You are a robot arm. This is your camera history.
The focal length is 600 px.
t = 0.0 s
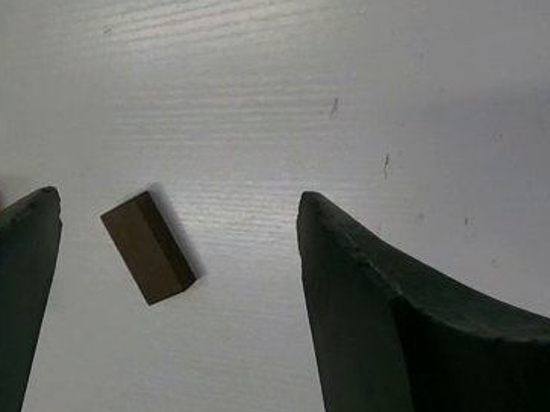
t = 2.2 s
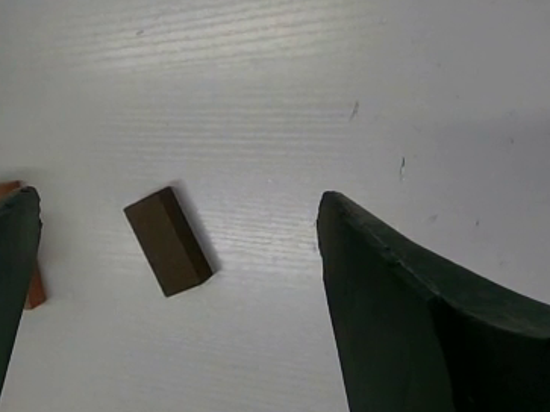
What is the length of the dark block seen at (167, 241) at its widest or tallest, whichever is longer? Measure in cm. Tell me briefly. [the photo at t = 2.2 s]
around 5.9 cm

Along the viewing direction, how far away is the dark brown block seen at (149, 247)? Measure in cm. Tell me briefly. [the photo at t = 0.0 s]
33.6 cm from the camera.

